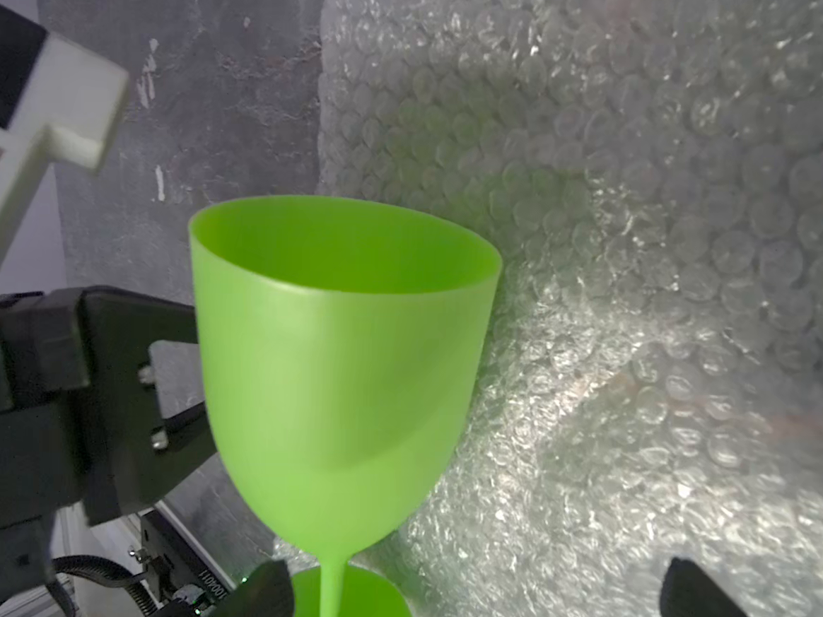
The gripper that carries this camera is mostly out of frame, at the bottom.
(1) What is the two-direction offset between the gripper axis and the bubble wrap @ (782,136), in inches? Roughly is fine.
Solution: Right 3 in and up 3 in
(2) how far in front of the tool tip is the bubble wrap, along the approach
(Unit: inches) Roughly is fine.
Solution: 2 in
